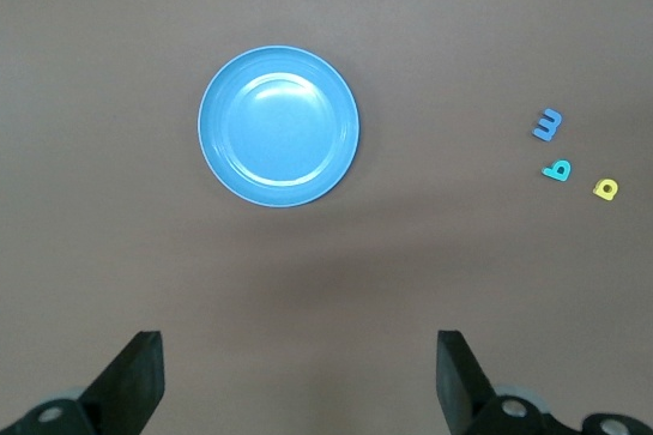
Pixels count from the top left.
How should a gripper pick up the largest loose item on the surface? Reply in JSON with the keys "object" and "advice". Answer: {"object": "blue plate", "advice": "Grip it gently by the rim on one side, then lift it slowly and keep it level."}
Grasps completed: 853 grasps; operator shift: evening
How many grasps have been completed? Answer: 853 grasps have been completed.
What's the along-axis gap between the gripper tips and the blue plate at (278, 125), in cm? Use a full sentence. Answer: For the fingertips to be even with the blue plate at (278, 125), the arm must advance 43.0 centimeters.
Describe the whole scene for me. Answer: A round blue plate lies on a plain grey-brown surface, above and to the left of the middle of the view. Three small letter-like or number-like pieces in blue, teal and yellow are off to the right. Two dark gripper fingers reach in from the bottom corners.
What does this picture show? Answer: It shows a gripper's view of a grey-brown surface with a blue plate and three small colourful character-shaped pieces on it.
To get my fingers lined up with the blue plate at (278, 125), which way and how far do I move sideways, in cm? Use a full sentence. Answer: With respect to the gripper tips, the lateral displacement of the blue plate at (278, 125) is 5.6 centimeters to the left.
